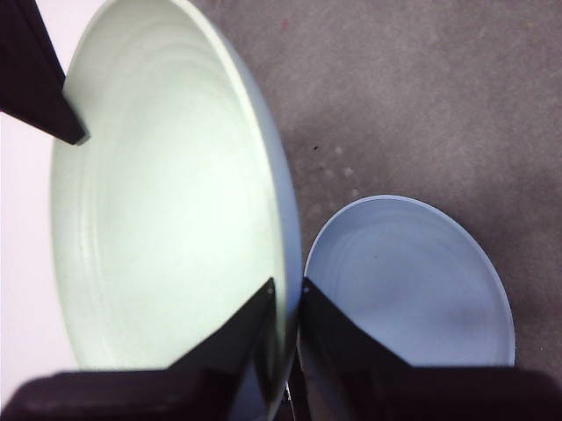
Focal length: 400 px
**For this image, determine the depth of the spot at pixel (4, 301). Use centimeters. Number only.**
65.0

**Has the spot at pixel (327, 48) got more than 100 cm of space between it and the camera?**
no

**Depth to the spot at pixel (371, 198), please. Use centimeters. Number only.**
33.9

